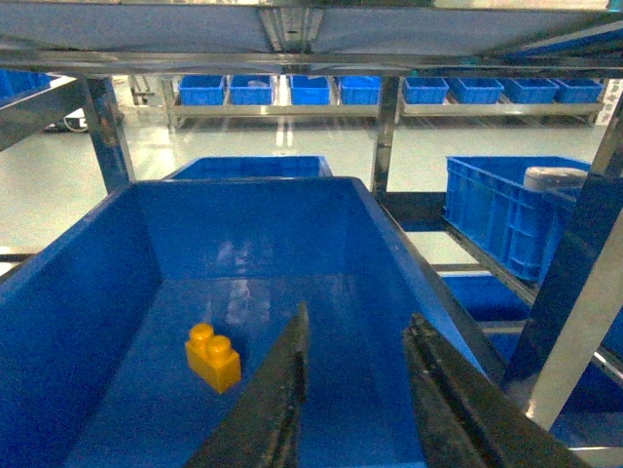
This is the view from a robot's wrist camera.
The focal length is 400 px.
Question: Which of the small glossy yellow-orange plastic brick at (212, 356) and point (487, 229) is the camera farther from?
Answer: Point (487, 229).

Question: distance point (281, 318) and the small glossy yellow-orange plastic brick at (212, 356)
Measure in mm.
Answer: About 156 millimeters.

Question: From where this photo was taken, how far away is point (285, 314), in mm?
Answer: About 572 millimeters.

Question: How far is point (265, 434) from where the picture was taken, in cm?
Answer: About 6.4 centimeters.

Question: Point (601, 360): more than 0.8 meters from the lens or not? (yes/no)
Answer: No.

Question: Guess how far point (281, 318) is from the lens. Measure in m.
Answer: About 0.566 meters.

